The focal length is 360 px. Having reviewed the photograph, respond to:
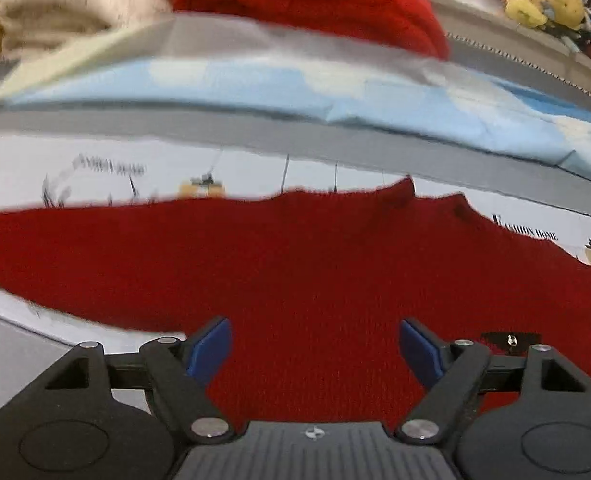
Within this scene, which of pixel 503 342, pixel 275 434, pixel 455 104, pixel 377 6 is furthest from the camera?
pixel 455 104

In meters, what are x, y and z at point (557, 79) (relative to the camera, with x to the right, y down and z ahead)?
(0.945, -0.590, 0.948)

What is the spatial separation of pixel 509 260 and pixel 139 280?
431 mm

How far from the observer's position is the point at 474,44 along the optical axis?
0.968m

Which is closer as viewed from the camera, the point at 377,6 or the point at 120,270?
the point at 120,270

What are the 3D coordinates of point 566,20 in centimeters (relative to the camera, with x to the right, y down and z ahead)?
(99.4, -82.8, 85.3)

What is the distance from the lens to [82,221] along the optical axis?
0.383 meters

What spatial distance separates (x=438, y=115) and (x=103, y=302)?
601mm

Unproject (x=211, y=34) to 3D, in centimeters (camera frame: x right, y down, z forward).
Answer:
(-16.5, -38.5, 58.5)

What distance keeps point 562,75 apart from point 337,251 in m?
1.275

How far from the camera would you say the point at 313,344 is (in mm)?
315

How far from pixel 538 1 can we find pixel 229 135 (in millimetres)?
1257

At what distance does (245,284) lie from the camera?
13.76 inches

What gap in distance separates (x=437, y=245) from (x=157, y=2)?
71.0cm

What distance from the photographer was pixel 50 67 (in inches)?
21.46

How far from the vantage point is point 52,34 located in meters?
0.598

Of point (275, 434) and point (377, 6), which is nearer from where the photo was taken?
point (275, 434)

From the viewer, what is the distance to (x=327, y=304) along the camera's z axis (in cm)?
34.2

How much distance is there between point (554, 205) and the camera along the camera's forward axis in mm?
493

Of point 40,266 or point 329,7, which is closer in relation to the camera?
point 40,266

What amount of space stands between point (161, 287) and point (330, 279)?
0.561ft

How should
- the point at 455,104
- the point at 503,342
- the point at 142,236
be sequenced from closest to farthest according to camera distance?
1. the point at 503,342
2. the point at 142,236
3. the point at 455,104

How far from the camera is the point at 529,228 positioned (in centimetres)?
45.1
